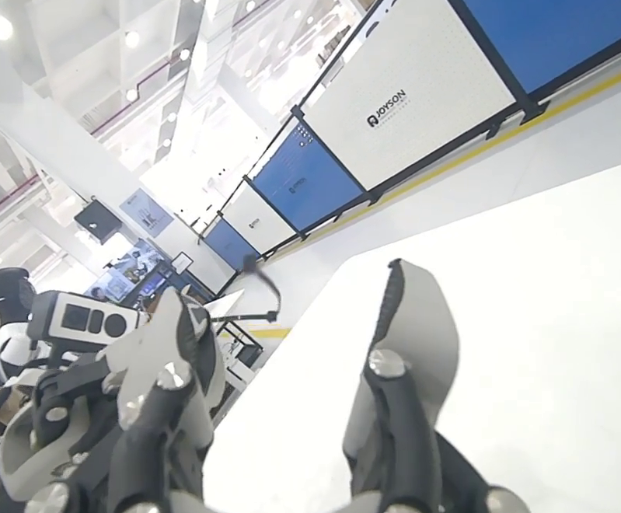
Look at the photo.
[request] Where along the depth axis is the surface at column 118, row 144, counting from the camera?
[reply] 214.9 in.
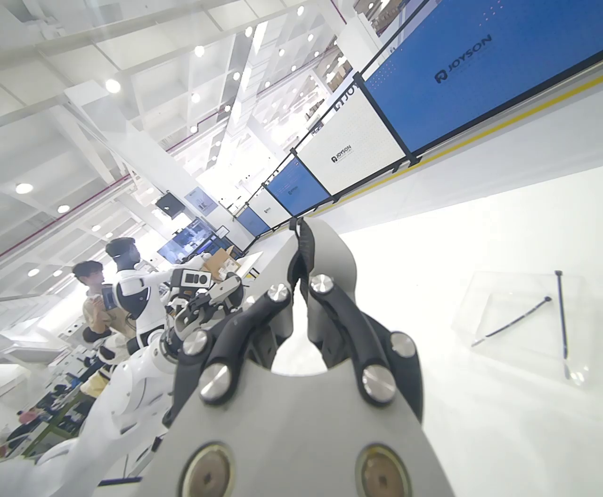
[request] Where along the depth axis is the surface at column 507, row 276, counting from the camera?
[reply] 11.6 in.
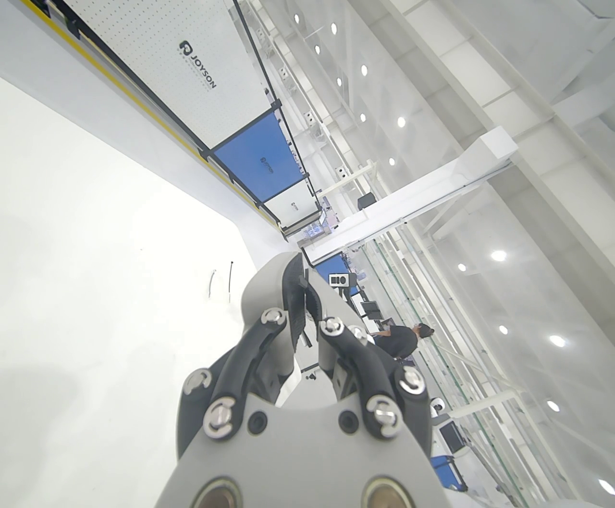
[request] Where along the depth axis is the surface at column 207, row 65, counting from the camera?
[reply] 55.2 in.
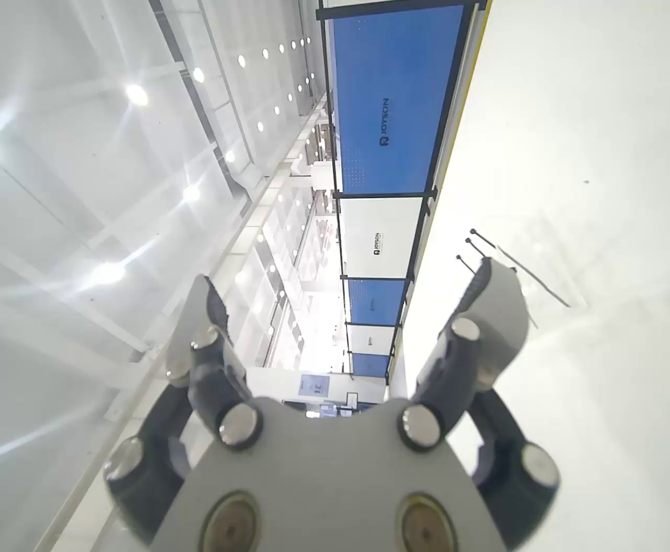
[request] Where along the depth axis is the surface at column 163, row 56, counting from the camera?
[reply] 111.7 in.
